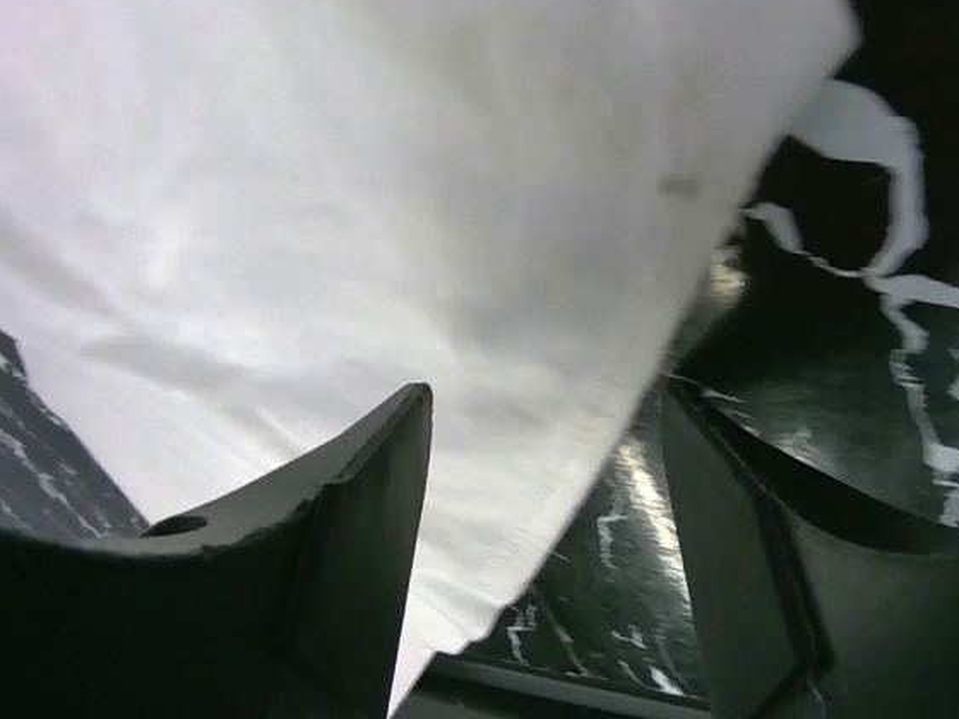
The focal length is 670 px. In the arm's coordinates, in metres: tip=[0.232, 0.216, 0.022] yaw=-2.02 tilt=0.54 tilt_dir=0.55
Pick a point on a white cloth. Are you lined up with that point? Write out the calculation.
White cloth: at (338, 149)
Going straight down, the gripper lands at: (569, 371)
Gap right in the picture ≈ -0.057 m
Gap up in the picture ≈ 0.047 m
Picture right, in the arm's axes = (cos(yaw), sin(yaw)) = (cos(-2.02), sin(-2.02)) = (-0.434, -0.901)
Picture up, in the arm's axes = (-sin(yaw), cos(yaw)) = (0.901, -0.434)
Move = gap right × picture right + gap up × picture up = -0.057 × (-0.434, -0.901) + 0.047 × (0.901, -0.434) = (0.067, 0.031) m
Goal = tip + move = (0.232, 0.216) + (0.067, 0.031) = (0.299, 0.247) m
Distance to move = √(0.067² + 0.031²) = 0.074 m
Lined up (within 0.02 m)? 0.074 ≥ 0.02, so no
